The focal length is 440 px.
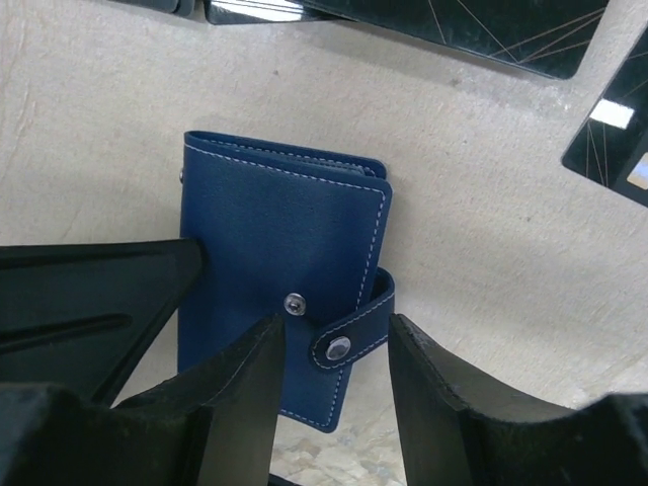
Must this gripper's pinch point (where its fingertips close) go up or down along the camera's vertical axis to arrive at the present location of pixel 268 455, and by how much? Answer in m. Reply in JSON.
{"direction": "down", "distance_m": 0.024}

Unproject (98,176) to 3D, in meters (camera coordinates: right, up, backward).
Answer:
(-0.091, 0.027, -0.180)

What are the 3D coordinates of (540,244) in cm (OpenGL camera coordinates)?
(8.1, -0.1, -16.1)

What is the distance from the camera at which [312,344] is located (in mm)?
142

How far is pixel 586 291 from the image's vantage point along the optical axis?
0.17m

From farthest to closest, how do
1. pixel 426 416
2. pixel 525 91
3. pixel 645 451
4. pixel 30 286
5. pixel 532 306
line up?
pixel 532 306
pixel 525 91
pixel 30 286
pixel 426 416
pixel 645 451

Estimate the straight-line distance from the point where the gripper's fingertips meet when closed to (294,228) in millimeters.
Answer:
36

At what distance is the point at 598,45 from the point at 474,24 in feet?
0.16

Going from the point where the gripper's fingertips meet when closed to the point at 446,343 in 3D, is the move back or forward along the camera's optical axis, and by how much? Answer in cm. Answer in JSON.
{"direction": "forward", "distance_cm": 3.5}

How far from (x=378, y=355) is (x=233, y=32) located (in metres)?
0.14

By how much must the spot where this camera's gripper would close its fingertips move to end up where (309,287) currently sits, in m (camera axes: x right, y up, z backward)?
(-0.009, 0.012, -0.009)

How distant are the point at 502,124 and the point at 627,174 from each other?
0.154 ft

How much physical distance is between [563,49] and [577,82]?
29 mm

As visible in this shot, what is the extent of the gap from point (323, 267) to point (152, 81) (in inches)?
3.65

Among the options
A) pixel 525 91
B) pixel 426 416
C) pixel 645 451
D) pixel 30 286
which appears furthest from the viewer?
pixel 525 91

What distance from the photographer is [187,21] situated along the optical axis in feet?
0.50

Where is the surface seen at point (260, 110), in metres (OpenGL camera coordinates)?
(-0.023, 0.048, -0.161)

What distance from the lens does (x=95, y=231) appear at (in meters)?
0.19

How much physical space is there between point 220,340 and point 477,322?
10.4 cm

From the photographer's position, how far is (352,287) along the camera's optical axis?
0.499 ft

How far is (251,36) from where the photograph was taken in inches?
5.98

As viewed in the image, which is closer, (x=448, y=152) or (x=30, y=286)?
(x=30, y=286)

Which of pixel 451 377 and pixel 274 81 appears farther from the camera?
pixel 274 81

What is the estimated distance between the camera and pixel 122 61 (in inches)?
6.39

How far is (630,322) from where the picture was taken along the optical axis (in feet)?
0.55

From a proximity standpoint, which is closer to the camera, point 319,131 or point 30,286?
point 30,286

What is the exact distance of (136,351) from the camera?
14.0 cm
